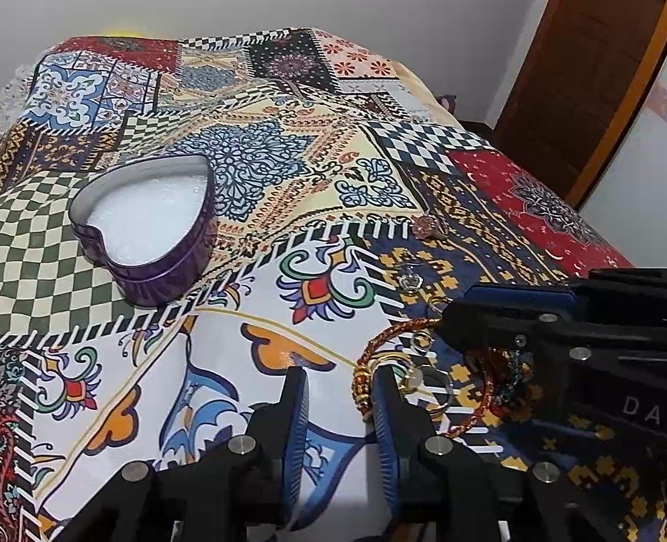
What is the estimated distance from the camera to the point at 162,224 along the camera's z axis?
0.631 feet

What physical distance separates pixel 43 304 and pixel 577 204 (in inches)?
55.68

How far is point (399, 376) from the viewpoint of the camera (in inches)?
5.36

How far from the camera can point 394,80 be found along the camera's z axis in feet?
2.000

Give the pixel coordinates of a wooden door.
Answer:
(601, 43)

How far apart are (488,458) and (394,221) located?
0.468 ft

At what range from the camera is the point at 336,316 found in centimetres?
15.3

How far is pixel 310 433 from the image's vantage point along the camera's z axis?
0.115 metres

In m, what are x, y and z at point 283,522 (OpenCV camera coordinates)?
(-0.011, 0.055, 0.064)

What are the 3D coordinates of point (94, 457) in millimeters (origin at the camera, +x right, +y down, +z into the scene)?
(-107, 81, 114)

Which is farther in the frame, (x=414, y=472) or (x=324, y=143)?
(x=324, y=143)

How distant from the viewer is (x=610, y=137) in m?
0.859

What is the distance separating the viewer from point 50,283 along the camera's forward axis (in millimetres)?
177

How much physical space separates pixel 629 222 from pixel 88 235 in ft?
4.358

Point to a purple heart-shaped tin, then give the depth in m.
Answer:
(150, 228), 0.189 m

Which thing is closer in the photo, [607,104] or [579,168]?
[607,104]

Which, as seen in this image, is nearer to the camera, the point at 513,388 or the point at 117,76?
the point at 513,388

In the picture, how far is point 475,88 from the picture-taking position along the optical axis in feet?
5.927

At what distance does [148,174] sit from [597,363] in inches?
10.13
